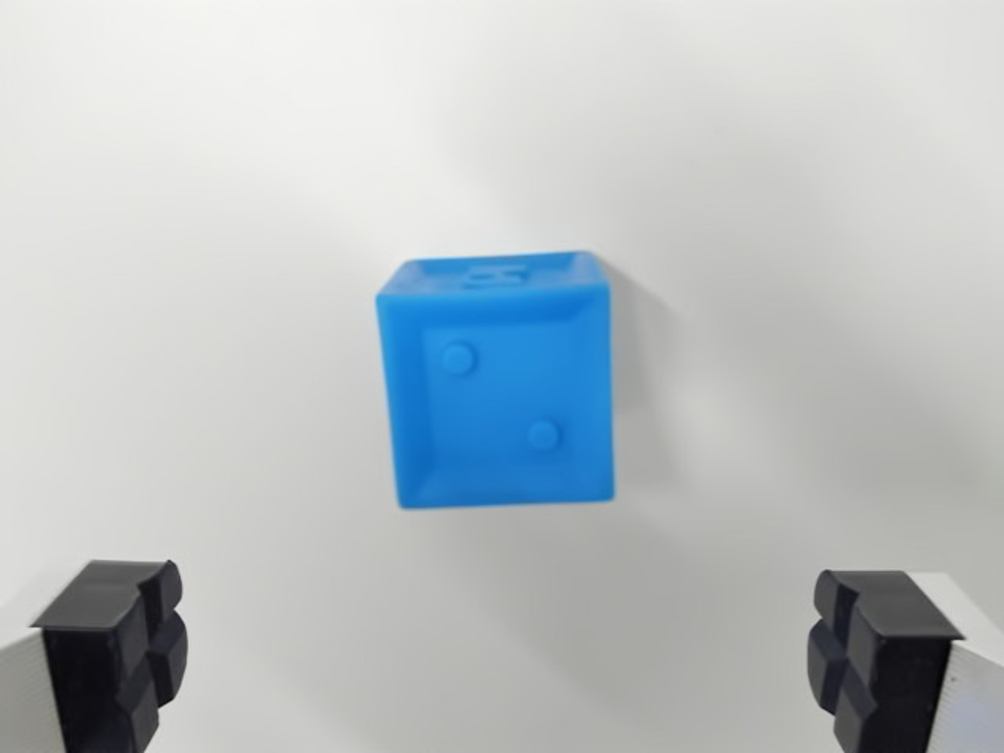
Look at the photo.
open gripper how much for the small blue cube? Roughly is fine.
5 cm

